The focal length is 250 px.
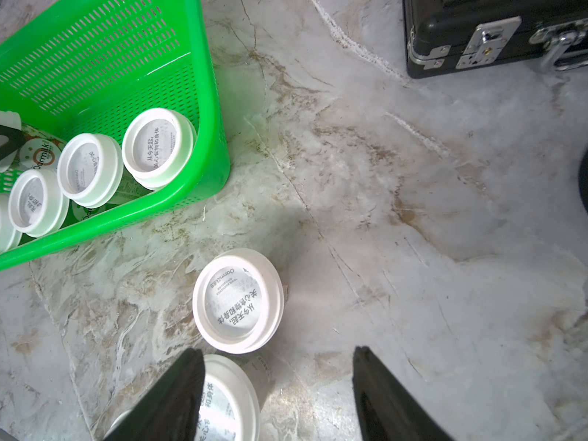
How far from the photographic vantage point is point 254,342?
0.565ft

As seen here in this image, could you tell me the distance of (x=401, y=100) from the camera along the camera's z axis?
9.91 inches

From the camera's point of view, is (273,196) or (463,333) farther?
(273,196)

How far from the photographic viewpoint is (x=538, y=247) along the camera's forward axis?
207mm

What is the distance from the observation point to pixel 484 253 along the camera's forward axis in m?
0.215

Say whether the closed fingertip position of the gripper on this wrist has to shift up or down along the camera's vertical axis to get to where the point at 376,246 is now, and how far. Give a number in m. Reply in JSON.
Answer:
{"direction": "up", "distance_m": 0.028}

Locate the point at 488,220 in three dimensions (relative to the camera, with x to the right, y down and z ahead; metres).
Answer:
(0.162, 0.000, 0.218)

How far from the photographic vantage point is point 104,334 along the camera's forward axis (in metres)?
0.293

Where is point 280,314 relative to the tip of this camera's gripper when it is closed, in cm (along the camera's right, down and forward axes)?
(-0.4, 1.3, 8.5)

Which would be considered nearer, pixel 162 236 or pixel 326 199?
pixel 326 199

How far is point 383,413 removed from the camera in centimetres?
7.2

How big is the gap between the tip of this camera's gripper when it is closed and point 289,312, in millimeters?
153

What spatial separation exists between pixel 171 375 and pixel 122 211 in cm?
16.5

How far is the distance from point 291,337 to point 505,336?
0.171 meters

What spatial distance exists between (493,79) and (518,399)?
24.6 centimetres

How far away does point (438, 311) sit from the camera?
0.216 meters

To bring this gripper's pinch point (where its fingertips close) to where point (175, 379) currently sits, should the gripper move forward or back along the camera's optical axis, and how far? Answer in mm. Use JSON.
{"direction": "back", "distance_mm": 22}

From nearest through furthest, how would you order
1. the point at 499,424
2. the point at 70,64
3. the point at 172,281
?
the point at 499,424 < the point at 172,281 < the point at 70,64

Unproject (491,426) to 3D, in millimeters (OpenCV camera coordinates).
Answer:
(147, 144, 196)

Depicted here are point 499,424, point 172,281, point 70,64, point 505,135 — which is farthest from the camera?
point 70,64

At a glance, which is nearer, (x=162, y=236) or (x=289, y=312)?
(x=289, y=312)

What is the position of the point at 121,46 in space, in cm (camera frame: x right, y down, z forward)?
(-22.4, -20.9, 30.3)

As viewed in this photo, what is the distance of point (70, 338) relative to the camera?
305mm

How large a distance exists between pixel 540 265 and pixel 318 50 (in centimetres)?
27.9

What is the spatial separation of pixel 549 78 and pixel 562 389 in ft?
0.751

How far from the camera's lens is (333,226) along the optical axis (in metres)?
0.248

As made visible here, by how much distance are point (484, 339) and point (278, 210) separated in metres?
0.202
